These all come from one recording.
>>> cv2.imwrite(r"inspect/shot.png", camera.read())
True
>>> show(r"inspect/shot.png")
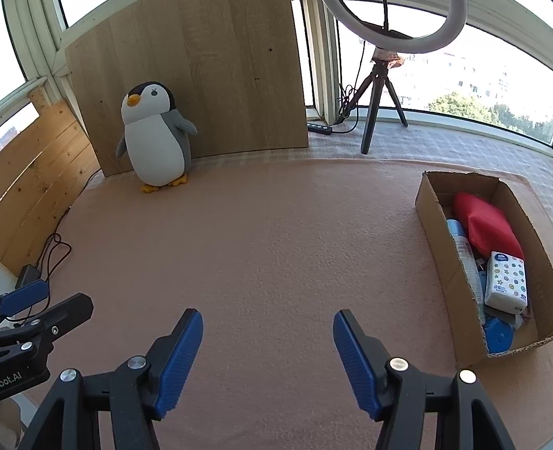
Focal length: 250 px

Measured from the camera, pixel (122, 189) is 20.0 inches away.
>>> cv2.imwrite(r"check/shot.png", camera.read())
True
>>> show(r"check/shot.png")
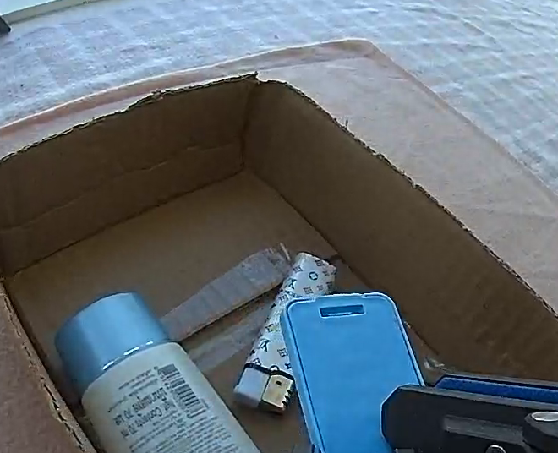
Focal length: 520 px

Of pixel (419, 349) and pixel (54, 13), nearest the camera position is pixel (419, 349).
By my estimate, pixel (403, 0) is 24.2 inches from the camera.
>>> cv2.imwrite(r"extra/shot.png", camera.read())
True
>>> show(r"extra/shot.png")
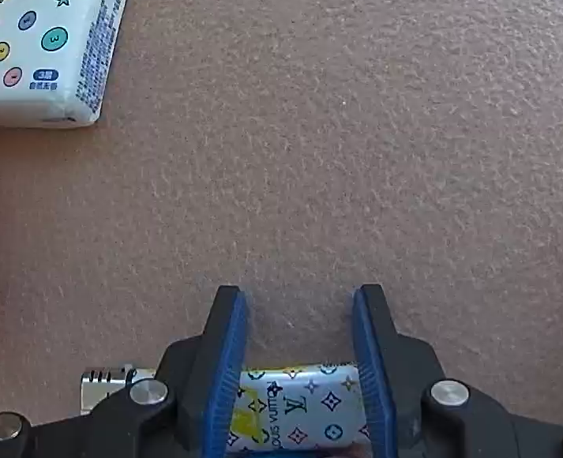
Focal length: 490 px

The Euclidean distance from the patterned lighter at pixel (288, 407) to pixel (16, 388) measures 3.5 inches.
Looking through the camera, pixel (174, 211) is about 5.4 inches away.
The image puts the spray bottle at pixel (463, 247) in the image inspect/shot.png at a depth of 9.7 inches.
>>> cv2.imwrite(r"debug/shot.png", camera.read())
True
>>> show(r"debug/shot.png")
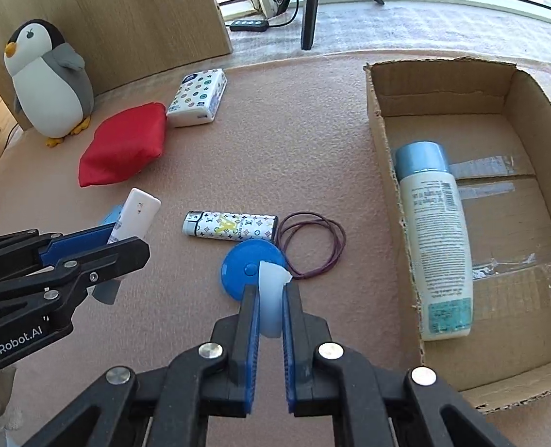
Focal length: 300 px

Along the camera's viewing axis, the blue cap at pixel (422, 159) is 7.8 inches out.
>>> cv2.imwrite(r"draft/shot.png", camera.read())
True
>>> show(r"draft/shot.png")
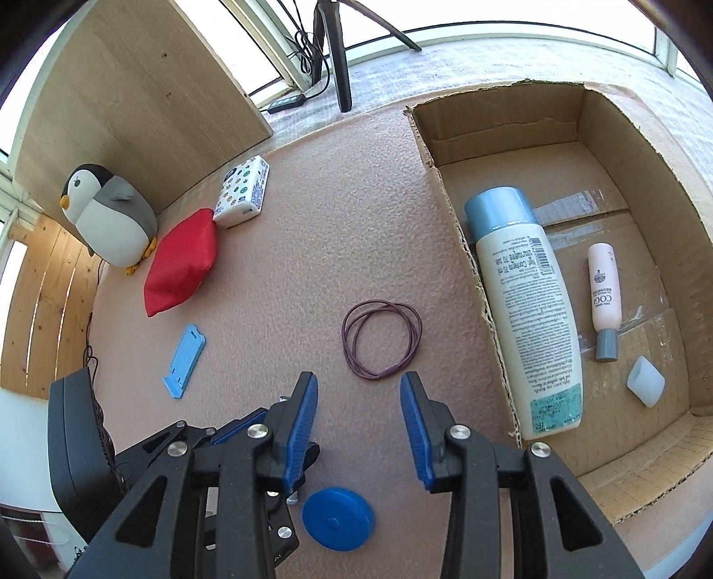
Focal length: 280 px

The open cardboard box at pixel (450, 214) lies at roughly 4.5 inches from the camera.
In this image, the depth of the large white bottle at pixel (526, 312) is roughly 4.7 inches.
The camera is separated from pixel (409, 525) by 5.4 inches.
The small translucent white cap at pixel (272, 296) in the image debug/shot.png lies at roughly 4.2 inches from the camera.
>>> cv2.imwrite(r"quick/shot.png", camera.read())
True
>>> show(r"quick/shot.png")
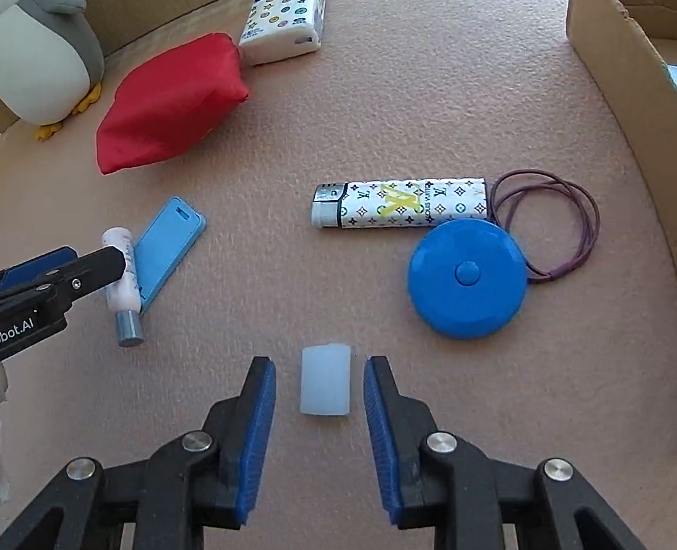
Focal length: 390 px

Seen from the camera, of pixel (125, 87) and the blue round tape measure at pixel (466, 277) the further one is pixel (125, 87).
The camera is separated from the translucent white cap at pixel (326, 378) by 6.4 inches.
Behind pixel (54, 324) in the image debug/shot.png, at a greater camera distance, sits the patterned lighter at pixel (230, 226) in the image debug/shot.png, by 6.1 inches.
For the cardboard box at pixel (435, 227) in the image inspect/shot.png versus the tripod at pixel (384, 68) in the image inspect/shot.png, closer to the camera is the cardboard box.
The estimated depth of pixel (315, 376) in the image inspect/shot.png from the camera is 8.6 inches.
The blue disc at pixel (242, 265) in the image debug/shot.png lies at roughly 8.7 inches from the camera.
